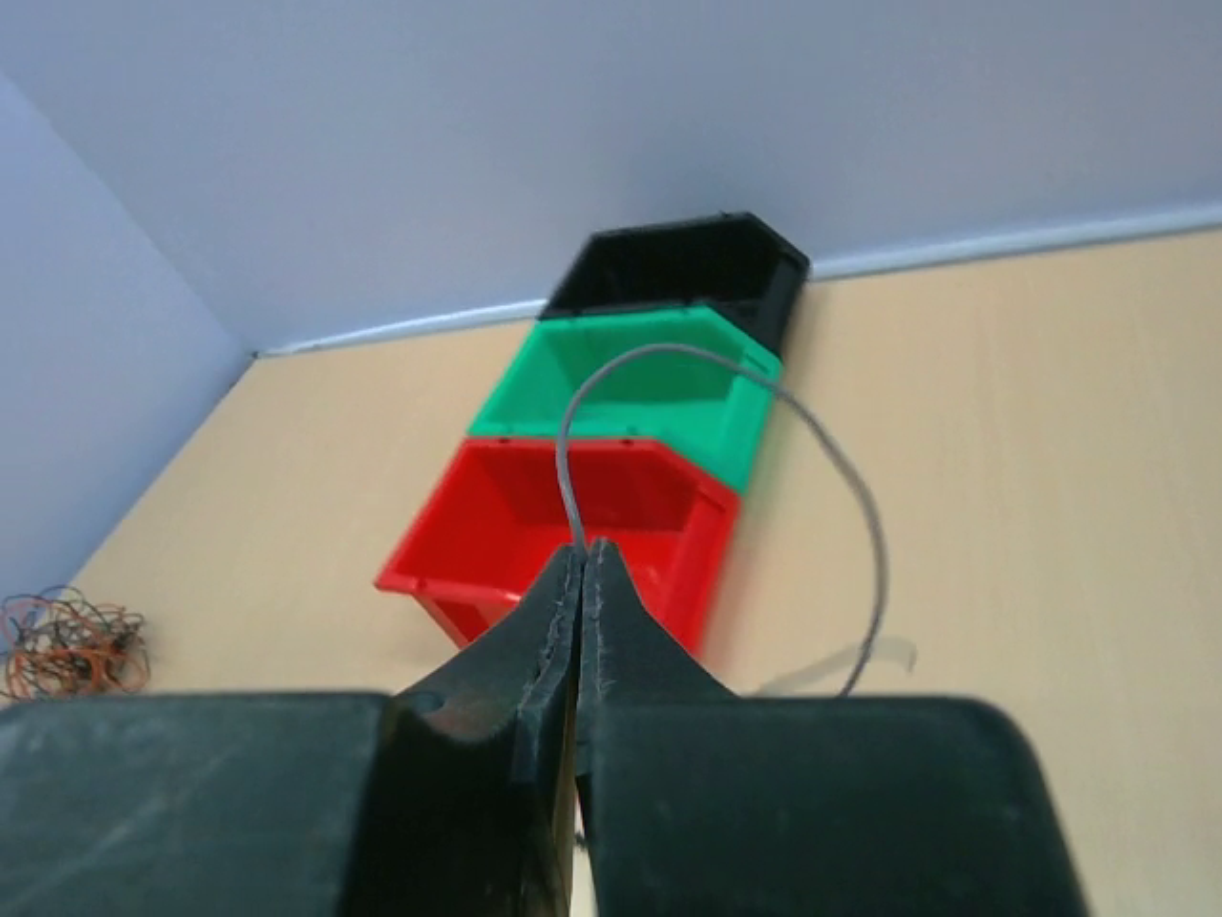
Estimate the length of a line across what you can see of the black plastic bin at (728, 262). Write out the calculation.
Actual size: about 17.2 cm
Opposite edges: (579, 255), (798, 289)
Size in the image = sqrt((798 - 579)^2 + (289 - 255)^2) = 222 px
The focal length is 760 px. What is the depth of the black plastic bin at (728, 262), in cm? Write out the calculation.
Depth = focal length * actual size / size in the image = 760 * 17.2 / 222 = 58.9 cm
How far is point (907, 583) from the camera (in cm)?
39.5
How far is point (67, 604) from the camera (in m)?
0.642
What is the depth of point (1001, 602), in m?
0.371
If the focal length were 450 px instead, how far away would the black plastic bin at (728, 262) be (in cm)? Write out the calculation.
Depth = focal length * actual size / size in the image = 450 * 17.2 / 222 = 34.9 cm
